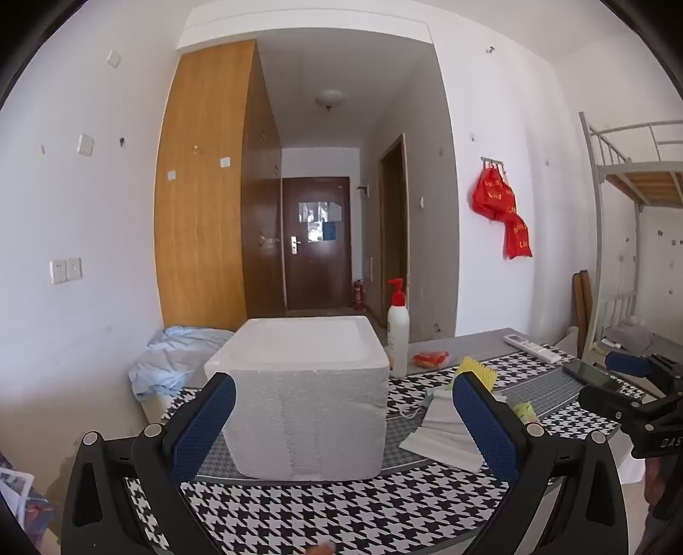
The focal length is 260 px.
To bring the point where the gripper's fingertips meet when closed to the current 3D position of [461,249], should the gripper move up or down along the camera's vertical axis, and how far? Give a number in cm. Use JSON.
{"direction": "up", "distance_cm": 32.0}

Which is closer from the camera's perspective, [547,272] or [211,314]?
[211,314]

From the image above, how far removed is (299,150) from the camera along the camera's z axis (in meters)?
3.604

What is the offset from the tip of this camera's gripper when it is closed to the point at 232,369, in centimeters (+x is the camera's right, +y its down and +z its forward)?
(-10.3, 3.3, 9.3)

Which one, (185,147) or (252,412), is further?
(185,147)

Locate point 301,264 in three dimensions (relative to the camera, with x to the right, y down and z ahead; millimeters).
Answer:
(-638, -496, 3942)

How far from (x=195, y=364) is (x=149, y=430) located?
3.941 feet

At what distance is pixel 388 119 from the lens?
2348 millimetres

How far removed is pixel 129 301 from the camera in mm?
1028

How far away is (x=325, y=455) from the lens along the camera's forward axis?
0.249 meters

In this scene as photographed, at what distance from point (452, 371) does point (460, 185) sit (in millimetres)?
1296

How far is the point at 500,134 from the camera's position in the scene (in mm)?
1345

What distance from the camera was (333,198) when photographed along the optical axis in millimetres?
3822

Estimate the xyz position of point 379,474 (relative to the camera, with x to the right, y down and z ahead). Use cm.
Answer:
(4.5, 21.9, 27.1)

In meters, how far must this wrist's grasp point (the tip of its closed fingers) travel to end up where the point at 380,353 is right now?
0.136

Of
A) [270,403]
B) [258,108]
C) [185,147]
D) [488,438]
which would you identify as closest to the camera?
[488,438]

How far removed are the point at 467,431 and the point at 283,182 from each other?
4.018 meters

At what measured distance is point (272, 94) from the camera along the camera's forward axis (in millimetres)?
1958

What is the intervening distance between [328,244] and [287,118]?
1965 mm

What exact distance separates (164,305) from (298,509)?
1585 millimetres

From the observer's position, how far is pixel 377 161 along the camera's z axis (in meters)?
2.857

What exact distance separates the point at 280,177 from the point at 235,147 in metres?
2.393

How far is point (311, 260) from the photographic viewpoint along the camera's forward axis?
3953 millimetres

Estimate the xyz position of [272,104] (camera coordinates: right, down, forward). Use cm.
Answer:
(-75.1, -204.8, 216.9)

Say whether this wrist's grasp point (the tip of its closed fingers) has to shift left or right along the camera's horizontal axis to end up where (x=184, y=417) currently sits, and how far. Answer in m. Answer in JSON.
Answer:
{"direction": "left", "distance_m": 0.054}

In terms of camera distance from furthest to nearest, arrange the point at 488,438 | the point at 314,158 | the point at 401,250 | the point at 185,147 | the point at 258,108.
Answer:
the point at 314,158, the point at 401,250, the point at 258,108, the point at 185,147, the point at 488,438

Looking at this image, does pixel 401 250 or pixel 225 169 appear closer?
pixel 225 169
